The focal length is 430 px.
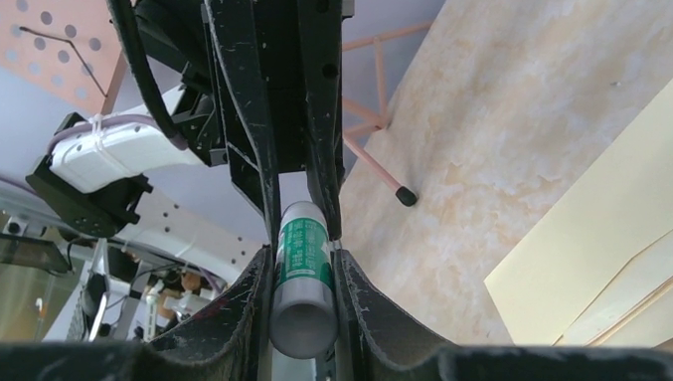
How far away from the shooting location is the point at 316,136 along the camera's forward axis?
0.656ft

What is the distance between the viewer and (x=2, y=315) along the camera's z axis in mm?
3764

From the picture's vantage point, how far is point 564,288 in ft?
1.055

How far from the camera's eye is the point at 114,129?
0.398 m

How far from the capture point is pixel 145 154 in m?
0.396

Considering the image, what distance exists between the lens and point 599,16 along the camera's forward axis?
39.3 centimetres

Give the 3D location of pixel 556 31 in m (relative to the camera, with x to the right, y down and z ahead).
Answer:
(0.221, -0.160, 0.442)

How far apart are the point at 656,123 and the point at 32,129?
0.955 metres

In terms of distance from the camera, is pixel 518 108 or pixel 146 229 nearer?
pixel 518 108

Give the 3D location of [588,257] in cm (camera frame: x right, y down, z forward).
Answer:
(18.1, 4.8, 31.3)

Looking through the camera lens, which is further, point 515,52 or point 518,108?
point 515,52

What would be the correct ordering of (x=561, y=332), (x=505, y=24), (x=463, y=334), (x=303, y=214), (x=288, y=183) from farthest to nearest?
(x=288, y=183) > (x=505, y=24) > (x=463, y=334) > (x=561, y=332) > (x=303, y=214)

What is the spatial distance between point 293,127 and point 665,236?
0.238 meters

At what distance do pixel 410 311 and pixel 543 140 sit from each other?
0.761 ft

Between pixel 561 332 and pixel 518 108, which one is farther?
pixel 518 108

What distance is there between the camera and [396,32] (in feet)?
2.558

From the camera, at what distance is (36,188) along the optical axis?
1.424 ft

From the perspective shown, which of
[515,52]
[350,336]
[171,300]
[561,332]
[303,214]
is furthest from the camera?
[171,300]

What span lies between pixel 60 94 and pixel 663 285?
83.0 cm

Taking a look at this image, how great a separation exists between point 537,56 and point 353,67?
388 mm

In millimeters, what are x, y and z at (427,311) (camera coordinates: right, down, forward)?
(98, 130, 463)

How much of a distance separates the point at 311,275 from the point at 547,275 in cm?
27.8

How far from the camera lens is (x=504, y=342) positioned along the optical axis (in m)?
0.353
